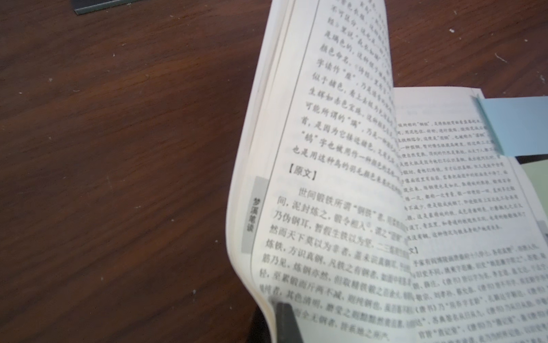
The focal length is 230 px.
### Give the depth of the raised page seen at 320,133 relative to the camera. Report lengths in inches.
3.8 in.

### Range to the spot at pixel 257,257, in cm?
8.5 cm.

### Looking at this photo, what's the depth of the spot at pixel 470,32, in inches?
8.7 in.

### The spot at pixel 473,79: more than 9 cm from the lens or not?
Yes.

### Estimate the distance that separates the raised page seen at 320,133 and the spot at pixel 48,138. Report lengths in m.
0.185 m.

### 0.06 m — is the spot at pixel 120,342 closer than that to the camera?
No.

